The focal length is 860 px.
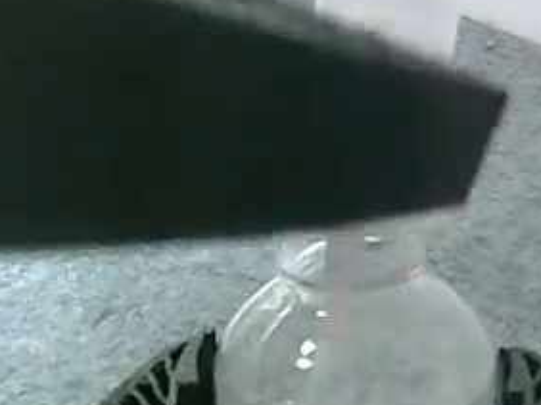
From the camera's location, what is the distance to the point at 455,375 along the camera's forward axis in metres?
0.126

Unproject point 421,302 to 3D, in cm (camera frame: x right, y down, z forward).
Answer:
(2.2, 1.5, 12.5)

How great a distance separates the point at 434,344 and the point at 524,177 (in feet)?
0.917

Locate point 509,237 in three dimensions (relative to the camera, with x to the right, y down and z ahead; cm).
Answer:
(10.0, 1.5, 35.5)

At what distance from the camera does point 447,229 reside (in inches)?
14.30

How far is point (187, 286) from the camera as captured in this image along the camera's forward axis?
1.166 ft

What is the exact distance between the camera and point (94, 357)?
330 mm

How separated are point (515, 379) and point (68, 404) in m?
0.221

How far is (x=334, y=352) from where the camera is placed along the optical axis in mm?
124

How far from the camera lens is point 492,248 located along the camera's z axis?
35.1 centimetres

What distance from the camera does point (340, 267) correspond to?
0.401ft

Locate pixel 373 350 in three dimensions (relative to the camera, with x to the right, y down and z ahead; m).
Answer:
(0.015, 0.021, 0.123)

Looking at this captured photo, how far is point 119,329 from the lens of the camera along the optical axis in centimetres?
34.0

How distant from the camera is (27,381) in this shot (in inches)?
12.79
